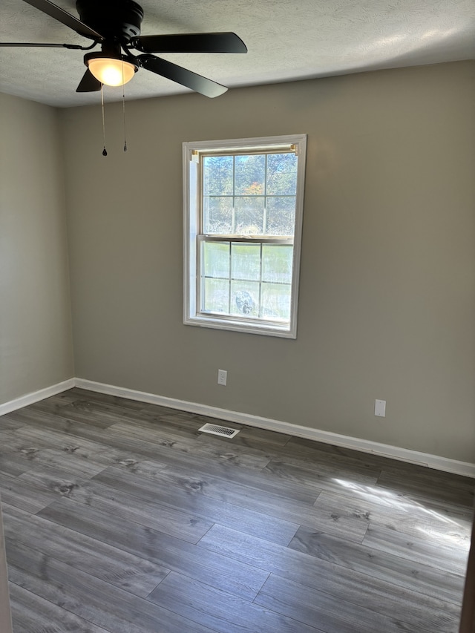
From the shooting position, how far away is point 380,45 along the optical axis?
2.29 meters

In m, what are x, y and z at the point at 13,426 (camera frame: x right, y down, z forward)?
(-1.74, 0.86, 3.35)

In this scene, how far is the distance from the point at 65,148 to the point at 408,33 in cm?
295

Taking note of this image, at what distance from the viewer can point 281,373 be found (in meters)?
3.29

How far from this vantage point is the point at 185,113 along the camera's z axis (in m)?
3.29

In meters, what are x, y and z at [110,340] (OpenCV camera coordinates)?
(-1.17, 0.23, 3.97)

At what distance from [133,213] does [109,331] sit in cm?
110

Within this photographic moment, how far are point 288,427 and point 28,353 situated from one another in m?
2.32

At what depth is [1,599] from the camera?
75 cm

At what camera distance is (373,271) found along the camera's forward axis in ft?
9.44

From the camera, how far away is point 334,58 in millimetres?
2473

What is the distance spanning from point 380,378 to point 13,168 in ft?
10.7

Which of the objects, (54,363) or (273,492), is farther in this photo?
(54,363)

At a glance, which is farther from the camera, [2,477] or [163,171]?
[163,171]

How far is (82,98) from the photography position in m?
3.43

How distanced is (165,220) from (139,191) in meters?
0.34

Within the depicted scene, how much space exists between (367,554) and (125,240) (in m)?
2.91

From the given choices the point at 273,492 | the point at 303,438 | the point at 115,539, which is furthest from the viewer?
the point at 303,438

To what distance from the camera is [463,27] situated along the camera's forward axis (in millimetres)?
2047

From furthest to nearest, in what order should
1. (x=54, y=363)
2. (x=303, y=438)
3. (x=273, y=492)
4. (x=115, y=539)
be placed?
(x=54, y=363) > (x=303, y=438) > (x=273, y=492) > (x=115, y=539)

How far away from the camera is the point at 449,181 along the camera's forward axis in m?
2.60

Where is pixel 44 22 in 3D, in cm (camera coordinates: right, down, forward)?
(-94, -143, 209)

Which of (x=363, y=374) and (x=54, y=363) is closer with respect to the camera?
(x=363, y=374)
